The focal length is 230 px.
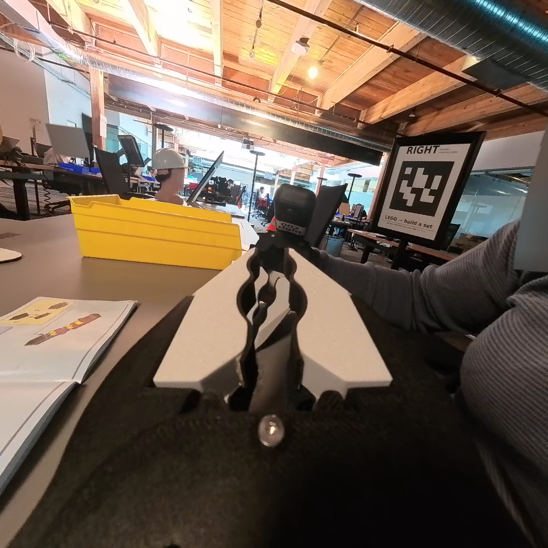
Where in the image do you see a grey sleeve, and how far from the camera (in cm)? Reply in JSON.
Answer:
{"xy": [444, 296], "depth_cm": 34.8}

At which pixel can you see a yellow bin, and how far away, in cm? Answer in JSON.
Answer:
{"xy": [154, 234], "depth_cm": 42.3}

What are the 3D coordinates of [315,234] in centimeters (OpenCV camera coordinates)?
(22.0, -20.8, 121.8)

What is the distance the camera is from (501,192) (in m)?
4.470

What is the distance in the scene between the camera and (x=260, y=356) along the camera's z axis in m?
0.246

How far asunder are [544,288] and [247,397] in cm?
29.8

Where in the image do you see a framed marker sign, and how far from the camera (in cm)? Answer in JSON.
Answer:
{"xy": [421, 187], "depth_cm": 71.3}

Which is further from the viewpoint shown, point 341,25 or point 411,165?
point 341,25

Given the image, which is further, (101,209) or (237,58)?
(237,58)

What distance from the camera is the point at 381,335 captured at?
78 millimetres

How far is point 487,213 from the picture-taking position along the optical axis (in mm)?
4570

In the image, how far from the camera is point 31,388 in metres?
0.154

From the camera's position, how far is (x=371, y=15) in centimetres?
303.0

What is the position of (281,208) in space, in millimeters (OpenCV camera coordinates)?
(8, -73, 255)

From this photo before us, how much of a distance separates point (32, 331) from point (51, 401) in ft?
0.348

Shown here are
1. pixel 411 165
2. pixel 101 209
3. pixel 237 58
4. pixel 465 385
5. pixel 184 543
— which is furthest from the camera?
pixel 237 58

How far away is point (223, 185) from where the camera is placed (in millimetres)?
3840

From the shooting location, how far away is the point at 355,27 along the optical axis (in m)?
3.262

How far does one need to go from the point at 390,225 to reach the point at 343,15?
159.88 inches

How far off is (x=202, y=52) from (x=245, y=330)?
259.25 inches
